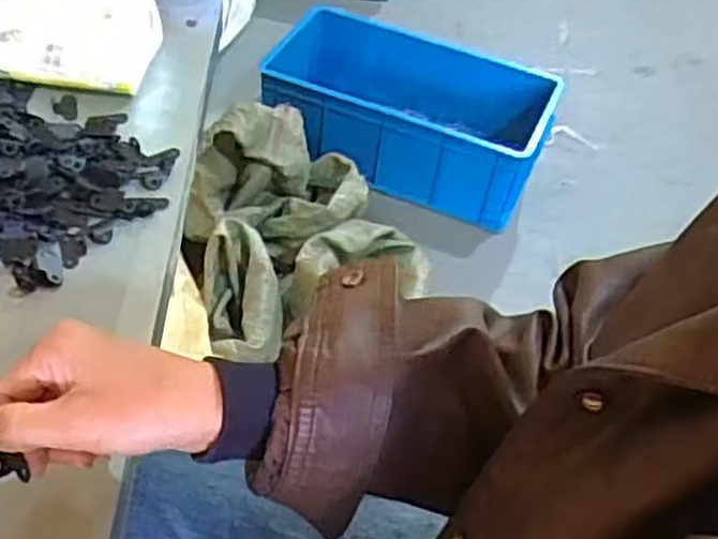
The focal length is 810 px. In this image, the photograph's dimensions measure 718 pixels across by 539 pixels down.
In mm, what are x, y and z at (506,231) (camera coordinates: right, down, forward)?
(320, -81, 1813)

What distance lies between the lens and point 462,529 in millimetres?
346

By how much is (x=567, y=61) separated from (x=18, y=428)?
2.171 meters

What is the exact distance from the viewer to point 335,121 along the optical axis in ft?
5.457

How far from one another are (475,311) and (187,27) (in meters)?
0.413

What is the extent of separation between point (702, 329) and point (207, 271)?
1.230 meters

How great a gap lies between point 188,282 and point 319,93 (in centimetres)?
54.2

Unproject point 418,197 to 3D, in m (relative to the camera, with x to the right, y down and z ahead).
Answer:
(0.125, -0.153, 1.763)

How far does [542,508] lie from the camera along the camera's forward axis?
294 millimetres

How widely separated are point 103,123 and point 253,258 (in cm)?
80.2

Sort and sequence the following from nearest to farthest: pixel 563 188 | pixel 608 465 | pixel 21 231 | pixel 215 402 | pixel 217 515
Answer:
pixel 608 465 < pixel 215 402 < pixel 21 231 < pixel 217 515 < pixel 563 188

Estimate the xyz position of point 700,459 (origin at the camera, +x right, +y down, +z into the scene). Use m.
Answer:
(0.099, 0.055, 0.243)

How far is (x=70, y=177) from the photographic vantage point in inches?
20.84

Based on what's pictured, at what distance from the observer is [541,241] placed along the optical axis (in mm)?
1826

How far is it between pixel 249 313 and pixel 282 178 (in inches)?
12.02

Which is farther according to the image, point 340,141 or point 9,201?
point 340,141

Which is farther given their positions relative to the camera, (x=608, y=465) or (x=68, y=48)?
(x=68, y=48)

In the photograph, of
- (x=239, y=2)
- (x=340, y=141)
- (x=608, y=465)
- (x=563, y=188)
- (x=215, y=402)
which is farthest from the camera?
(x=239, y=2)

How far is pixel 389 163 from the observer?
1698 millimetres

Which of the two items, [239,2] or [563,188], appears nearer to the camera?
[563,188]

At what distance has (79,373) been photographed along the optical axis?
1.098ft

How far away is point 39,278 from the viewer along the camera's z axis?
475mm

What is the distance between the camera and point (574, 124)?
214.7 centimetres
